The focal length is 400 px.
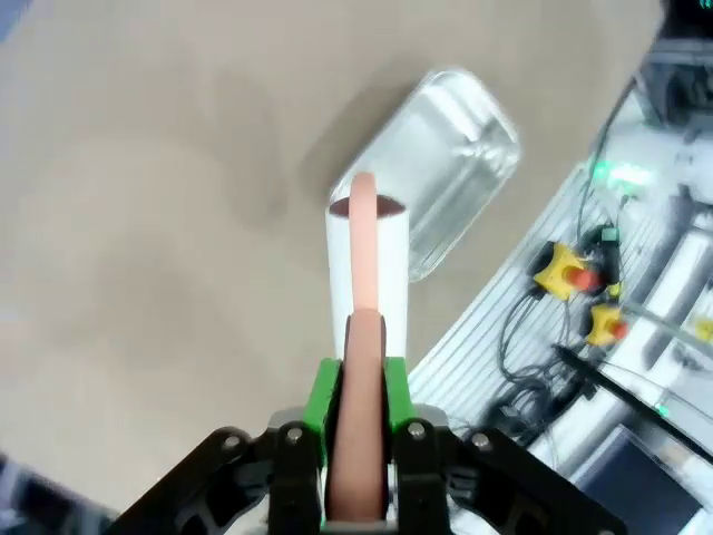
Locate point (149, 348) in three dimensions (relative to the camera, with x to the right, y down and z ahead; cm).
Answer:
(-20.9, 7.6, 36.9)

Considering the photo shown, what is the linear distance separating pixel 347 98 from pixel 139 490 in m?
0.53

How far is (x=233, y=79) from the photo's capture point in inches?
12.44

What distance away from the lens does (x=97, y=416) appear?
1.216 feet

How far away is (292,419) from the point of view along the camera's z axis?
0.370ft

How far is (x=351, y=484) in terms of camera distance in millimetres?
103

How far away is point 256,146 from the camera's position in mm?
343

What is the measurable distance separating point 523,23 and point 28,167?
0.54 metres

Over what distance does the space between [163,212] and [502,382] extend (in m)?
0.71

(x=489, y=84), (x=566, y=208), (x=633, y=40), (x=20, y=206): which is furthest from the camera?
(x=566, y=208)

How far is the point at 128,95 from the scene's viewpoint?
0.29 m

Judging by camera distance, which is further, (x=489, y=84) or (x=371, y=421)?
(x=489, y=84)

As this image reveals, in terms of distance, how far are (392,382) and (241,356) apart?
1.018 feet

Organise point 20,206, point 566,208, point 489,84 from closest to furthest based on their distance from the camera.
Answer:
point 20,206 < point 489,84 < point 566,208

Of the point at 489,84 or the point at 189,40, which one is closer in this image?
the point at 189,40

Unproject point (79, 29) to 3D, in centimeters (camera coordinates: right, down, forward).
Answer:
(-24.5, -21.6, 24.9)

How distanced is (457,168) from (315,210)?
15.8cm

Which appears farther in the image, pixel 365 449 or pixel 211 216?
pixel 211 216

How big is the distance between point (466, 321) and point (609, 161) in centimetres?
42.9

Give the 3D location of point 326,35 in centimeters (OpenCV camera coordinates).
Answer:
(-2.7, -21.9, 32.7)

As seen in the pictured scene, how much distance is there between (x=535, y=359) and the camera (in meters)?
0.79

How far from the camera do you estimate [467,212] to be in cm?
38.6

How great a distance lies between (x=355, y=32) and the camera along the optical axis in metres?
0.33
